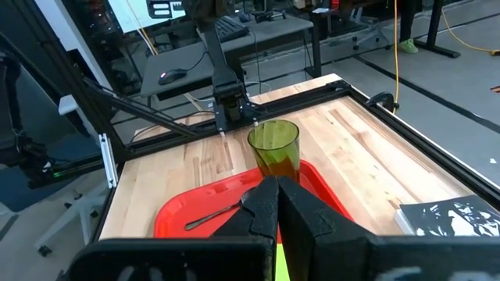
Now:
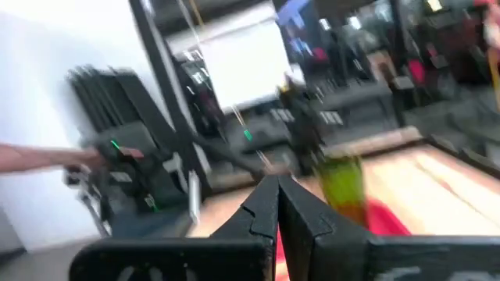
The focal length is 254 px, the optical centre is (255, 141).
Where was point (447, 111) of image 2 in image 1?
[353, 41]
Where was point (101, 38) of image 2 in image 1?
out of view
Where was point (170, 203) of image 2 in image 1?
[78, 169]
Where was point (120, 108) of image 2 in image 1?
out of view
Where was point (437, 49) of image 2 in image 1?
out of view
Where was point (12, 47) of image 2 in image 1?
out of view
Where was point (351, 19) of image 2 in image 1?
out of view
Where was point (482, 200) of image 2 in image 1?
[389, 157]
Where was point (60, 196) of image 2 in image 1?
out of view
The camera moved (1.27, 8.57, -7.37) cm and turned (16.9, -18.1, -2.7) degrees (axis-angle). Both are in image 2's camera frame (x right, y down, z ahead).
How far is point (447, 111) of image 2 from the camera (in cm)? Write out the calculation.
Match in image 1: (353, 41)
Lens distortion: small
Corrected for the turn = (353, 41) rotated by (-16.9, 18.1, 2.7) degrees = (454, 117)
Parallax in x = 454 - 447 = 7 px, too small to triangulate
Depth ~ 346.2 cm
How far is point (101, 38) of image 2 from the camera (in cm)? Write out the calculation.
Match in image 1: out of view, so can't triangulate
Depth ~ 286.7 cm
